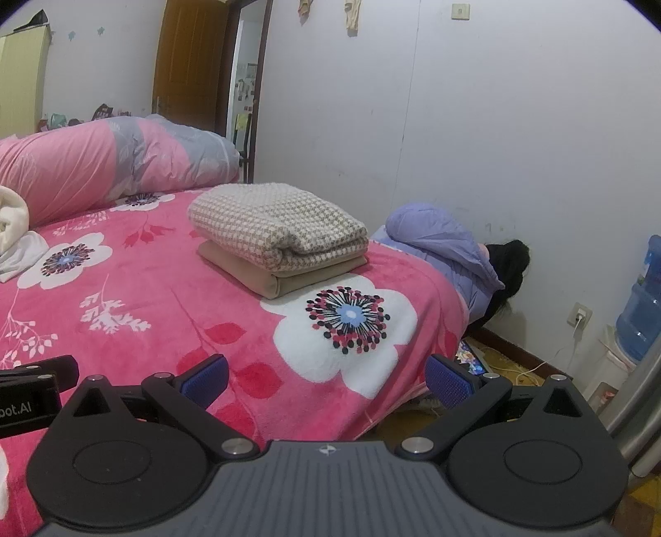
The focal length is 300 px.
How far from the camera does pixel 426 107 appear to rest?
1112 millimetres

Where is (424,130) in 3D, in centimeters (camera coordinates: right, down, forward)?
(40.3, -65.1, 115.2)

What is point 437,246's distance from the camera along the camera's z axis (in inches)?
28.41

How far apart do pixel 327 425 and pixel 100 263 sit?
20.80 inches

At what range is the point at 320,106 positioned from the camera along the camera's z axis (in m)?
1.525

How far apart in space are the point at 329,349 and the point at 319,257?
0.152 metres

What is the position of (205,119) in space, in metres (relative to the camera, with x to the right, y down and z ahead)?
(-1.098, -1.449, 2.289)

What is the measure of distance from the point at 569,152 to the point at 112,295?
4.355 ft

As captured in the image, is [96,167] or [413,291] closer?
[413,291]

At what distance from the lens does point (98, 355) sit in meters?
0.289

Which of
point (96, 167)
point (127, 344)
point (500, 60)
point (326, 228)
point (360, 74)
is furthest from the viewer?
point (360, 74)

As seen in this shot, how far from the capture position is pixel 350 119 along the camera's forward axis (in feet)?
4.616

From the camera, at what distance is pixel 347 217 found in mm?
524

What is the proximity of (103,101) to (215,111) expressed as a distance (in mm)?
1067

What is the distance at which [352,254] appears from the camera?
530 mm

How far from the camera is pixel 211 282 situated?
18.81 inches

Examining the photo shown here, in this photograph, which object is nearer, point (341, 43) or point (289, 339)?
point (289, 339)

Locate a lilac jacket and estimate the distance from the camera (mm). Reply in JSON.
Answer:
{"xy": [446, 244], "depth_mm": 715}
